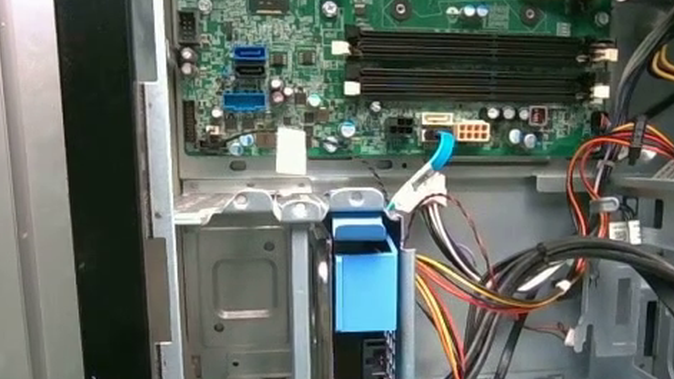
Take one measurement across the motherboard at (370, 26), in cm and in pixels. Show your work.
Physical size ≈ 24.3 cm
Endpoints: (176, 26), (608, 26)
Apparent size = 608 − 176 = 432 px
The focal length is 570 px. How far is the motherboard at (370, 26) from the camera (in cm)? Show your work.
Depth = focal length × physical size ÷ apparent size = 570 × 24.3 ÷ 432 = 32.1 cm
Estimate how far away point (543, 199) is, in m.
0.354
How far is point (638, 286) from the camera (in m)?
0.309
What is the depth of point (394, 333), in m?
0.202
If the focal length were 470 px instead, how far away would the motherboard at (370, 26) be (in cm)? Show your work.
Depth = focal length × physical size ÷ apparent size = 470 × 24.3 ÷ 432 = 26.4 cm
